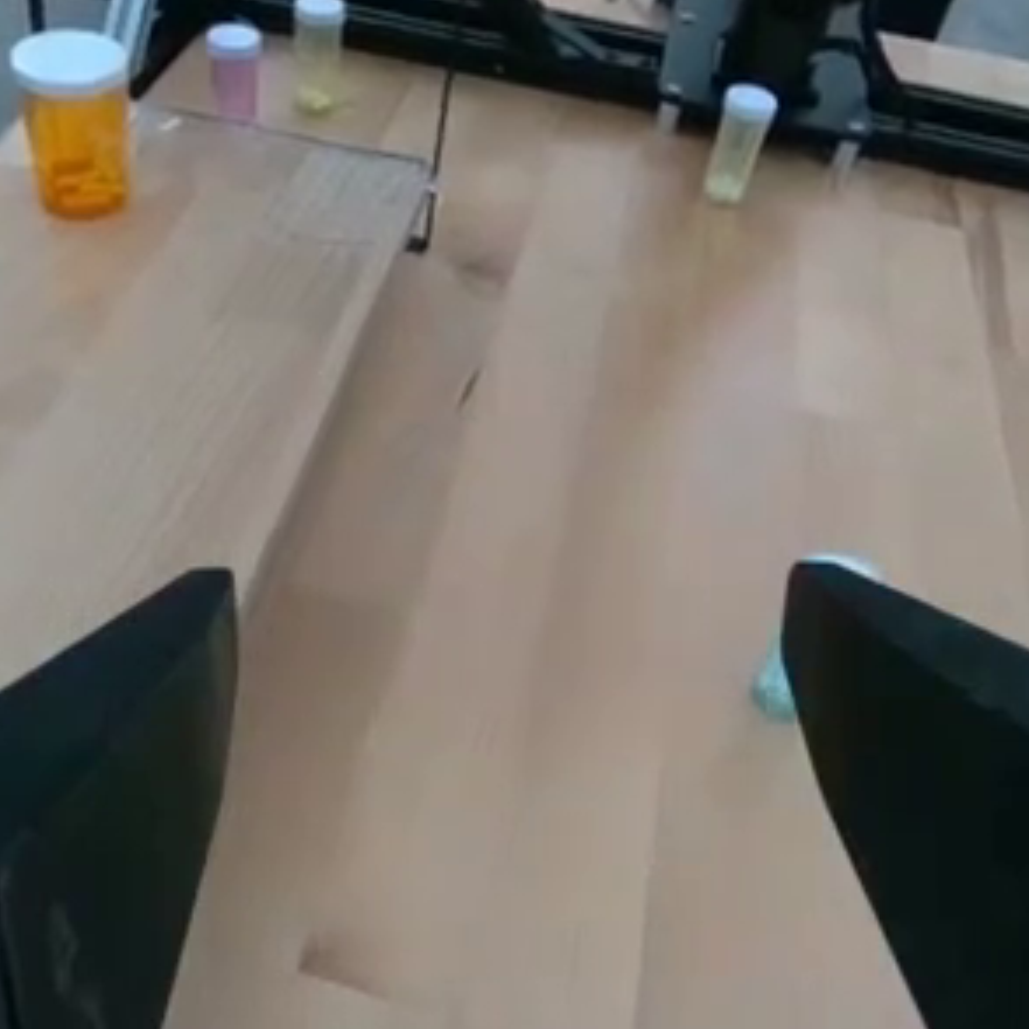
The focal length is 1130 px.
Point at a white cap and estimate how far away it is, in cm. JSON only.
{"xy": [68, 64], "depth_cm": 44.5}
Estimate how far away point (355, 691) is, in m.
0.384
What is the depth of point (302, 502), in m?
0.443
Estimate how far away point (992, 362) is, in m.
0.555
